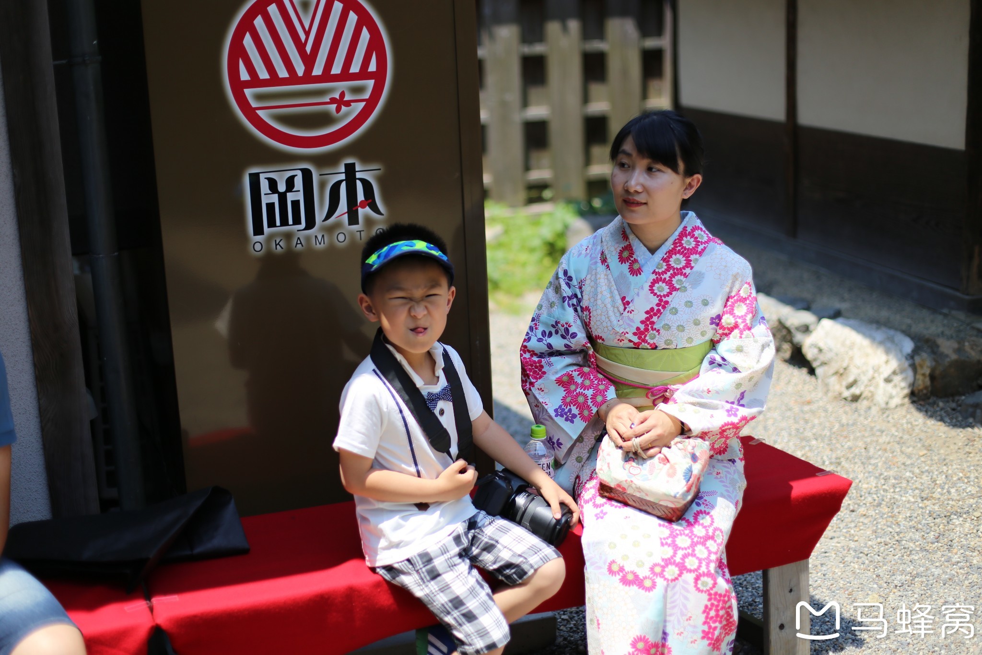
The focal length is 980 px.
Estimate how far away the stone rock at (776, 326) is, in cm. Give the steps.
Edges: (761, 292), (786, 360)
Real span ≈ 41.8 cm
Apparent span = √((786 - 761)² + (360 - 292)²) = 72 px
Distance = focal length · real span / apparent span = 980 · 41.8 / 72 = 568.9 cm
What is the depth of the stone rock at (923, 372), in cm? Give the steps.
Edges: (923, 351), (922, 399)
Real span ≈ 23.9 cm
Apparent span = √((923 - 922)² + (399 - 351)²) = 48 px
Distance = focal length · real span / apparent span = 980 · 23.9 / 48 = 488.0 cm
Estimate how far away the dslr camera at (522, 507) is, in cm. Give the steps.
Edges: (476, 481), (569, 527)
Real span ≈ 28.7 cm
Apparent span = √((569 - 476)² + (527 - 481)²) = 104 px
Distance = focal length · real span / apparent span = 980 · 28.7 / 104 = 270.4 cm
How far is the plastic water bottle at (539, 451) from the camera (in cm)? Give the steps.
Edges: (534, 424), (551, 477)
Real span ≈ 16.7 cm
Apparent span = √((551 - 534)² + (477 - 424)²) = 56 px
Distance = focal length · real span / apparent span = 980 · 16.7 / 56 = 292.2 cm
